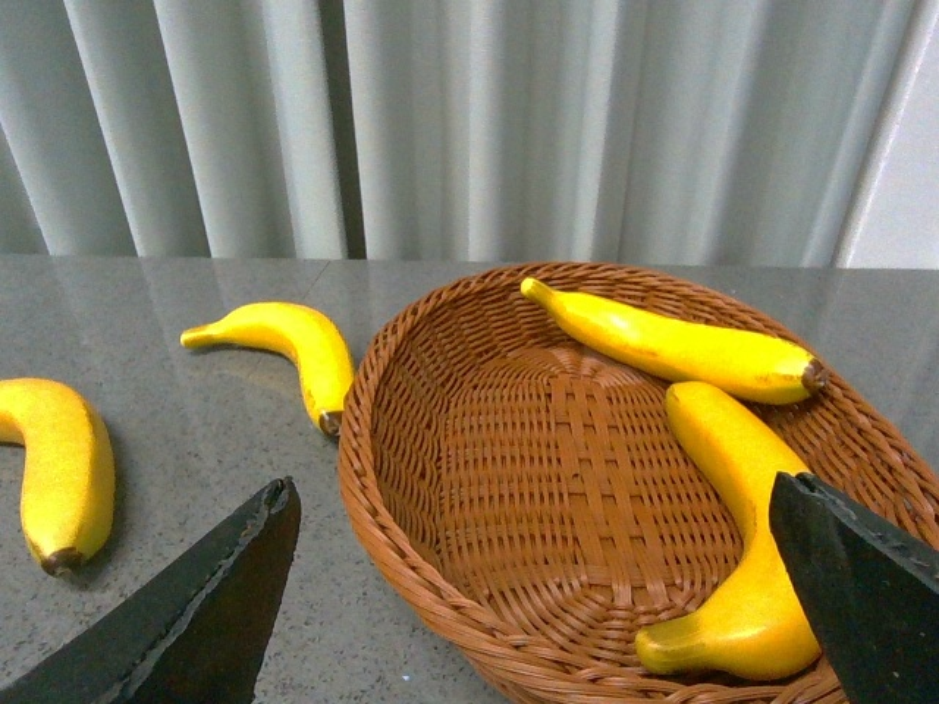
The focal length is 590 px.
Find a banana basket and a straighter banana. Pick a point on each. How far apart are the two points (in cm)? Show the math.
Banana basket: at (543, 440), depth ~ 34.7 cm
Straighter banana: at (669, 345), depth ~ 36.7 cm
Gap in the image plane ~ 10.0 cm
Depth gap = 36.7 - 34.7 = 2.0 cm
Total distance = sqrt(gap in the image plane**2 + depth gap**2) = sqrt(10.0**2 + 2.0**2) = 10.2 cm
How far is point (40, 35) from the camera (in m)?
0.561
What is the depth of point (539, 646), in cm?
17.7
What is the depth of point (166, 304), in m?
0.539
